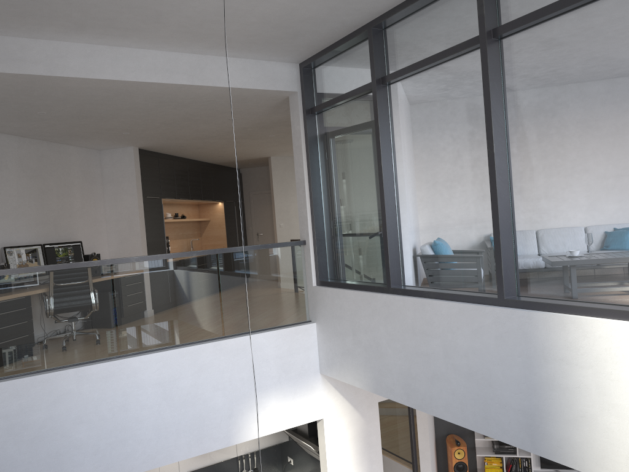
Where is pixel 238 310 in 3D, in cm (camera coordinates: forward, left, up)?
(556, 77, -76)

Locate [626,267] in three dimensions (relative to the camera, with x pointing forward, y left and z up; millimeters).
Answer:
(3141, -1801, -179)

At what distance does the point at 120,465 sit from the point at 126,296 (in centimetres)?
149

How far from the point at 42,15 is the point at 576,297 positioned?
4283mm

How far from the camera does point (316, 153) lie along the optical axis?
5886 mm

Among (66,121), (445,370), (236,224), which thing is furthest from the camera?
(236,224)

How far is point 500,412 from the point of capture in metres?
3.81

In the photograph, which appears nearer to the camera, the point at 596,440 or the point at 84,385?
the point at 596,440

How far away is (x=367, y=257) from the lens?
529 cm

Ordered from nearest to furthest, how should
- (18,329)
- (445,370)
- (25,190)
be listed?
(445,370) < (18,329) < (25,190)

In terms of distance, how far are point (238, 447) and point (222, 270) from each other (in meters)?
3.40

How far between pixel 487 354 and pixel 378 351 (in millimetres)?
1306

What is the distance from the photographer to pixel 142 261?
5080 millimetres

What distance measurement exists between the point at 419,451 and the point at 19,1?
6.91m

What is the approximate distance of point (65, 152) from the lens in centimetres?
791

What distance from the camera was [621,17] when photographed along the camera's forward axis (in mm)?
3056

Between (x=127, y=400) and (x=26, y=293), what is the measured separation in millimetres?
1276

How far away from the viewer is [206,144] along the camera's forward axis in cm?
889

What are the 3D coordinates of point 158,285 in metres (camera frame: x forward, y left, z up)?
(5.15, 1.48, -0.47)

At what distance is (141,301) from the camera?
5.07m

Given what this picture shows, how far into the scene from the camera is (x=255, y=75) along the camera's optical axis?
5.60 metres

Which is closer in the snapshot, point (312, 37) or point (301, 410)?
point (312, 37)

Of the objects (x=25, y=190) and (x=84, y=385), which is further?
(x=25, y=190)
